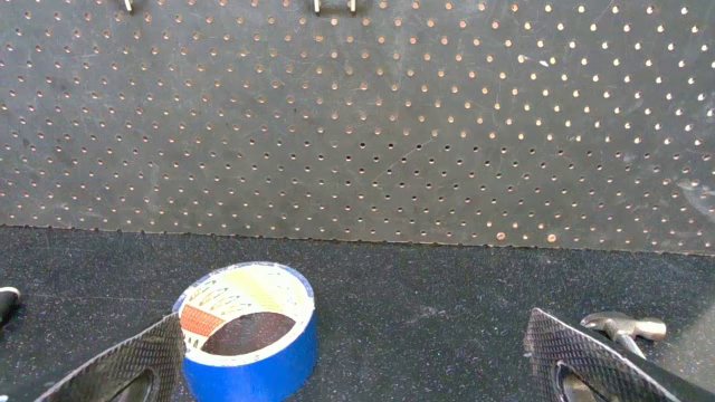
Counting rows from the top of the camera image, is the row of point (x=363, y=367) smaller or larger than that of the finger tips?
Larger.

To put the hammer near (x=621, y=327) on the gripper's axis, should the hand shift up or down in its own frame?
Down.

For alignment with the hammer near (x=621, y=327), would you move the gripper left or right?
Right.

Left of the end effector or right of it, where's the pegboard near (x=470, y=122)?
Right.

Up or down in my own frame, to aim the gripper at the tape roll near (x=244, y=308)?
Down.

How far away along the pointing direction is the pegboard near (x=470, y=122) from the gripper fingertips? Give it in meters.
0.247 meters.

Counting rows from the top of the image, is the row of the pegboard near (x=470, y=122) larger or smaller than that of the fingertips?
Smaller.

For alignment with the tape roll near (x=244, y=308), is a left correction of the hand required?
Yes.

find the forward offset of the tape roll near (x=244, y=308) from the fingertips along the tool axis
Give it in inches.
5.7 inches.

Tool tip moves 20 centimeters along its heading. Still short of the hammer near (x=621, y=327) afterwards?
No.

